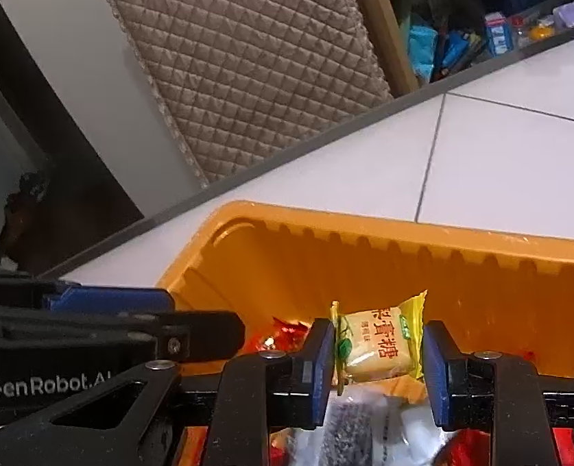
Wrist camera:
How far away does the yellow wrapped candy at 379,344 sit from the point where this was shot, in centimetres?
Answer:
14.3cm.
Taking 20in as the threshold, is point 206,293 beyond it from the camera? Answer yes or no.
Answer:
No.
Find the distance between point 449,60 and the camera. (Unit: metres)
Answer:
0.852m.
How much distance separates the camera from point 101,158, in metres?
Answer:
1.313m.
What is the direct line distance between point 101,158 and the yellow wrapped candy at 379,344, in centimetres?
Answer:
130.4cm.
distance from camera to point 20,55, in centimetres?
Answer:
250.3cm.
